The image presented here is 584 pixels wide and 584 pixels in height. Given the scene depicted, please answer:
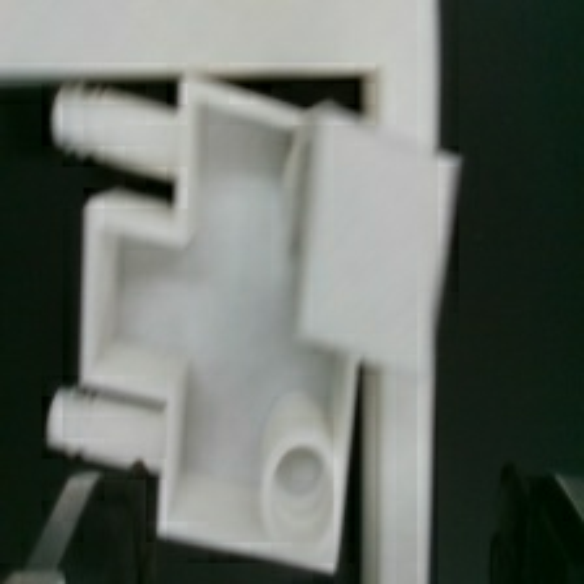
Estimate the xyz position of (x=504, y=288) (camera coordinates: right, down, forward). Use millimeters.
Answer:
(96, 0, 191)

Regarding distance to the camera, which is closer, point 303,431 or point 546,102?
point 303,431

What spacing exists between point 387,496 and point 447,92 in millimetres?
100

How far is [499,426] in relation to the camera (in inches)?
7.81

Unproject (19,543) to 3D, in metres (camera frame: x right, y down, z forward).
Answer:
(-0.126, 0.065, 0.187)

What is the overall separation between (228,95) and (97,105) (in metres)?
0.049

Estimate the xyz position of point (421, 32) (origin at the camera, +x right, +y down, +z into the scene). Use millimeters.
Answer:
(44, -51, 146)

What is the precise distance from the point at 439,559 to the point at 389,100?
0.132m

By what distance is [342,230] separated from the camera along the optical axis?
3.55 inches

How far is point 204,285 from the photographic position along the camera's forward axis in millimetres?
178

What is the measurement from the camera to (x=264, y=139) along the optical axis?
173mm

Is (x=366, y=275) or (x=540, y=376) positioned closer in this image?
(x=366, y=275)

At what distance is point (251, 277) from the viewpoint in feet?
0.587

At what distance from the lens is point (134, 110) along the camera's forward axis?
0.153 meters

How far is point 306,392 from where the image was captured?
0.607 feet

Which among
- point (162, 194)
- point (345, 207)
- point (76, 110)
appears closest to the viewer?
point (345, 207)

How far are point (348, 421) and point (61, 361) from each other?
0.406ft

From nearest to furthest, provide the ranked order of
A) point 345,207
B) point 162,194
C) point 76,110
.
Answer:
point 345,207 < point 76,110 < point 162,194

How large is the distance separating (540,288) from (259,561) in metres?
0.150

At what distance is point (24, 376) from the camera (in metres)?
0.178

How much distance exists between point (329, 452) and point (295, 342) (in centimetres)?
3.4

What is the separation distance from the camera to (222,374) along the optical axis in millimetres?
183
